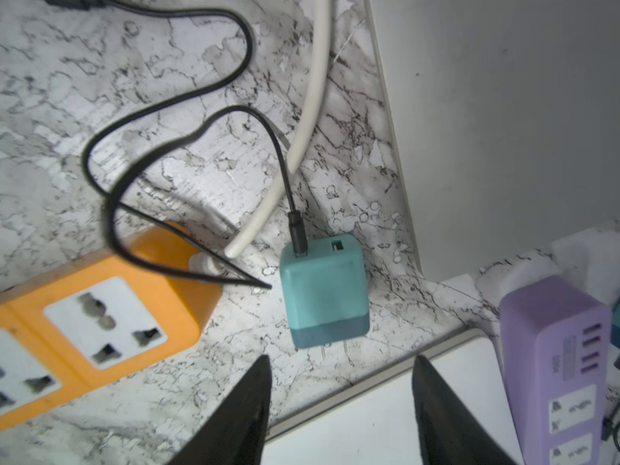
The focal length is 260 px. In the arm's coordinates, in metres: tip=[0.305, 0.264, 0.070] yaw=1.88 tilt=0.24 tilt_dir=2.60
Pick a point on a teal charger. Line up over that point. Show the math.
Teal charger: pixel (323, 278)
Going straight down, the gripper lands at: (333, 316)
Error right in the picture ≈ -0.004 m
Error up in the picture ≈ 0.019 m
Picture right, in the arm's axes = (cos(yaw), sin(yaw)) = (cos(1.88), sin(1.88)) = (-0.304, 0.953)
Picture up, in the arm's axes = (-sin(yaw), cos(yaw)) = (-0.953, -0.304)
Move = error right · picture right + error up · picture up = -0.004 · (-0.304, 0.953) + 0.019 · (-0.953, -0.304) = (-0.017, -0.010) m
Target = tip + move = (0.305, 0.264) + (-0.017, -0.010) = (0.288, 0.254) m
Length of the move = √((-0.017)² + (-0.010)²) = 0.01972 m
Lined up to begin with (within 0.02 m)? 0.01972 < 0.02, so yes
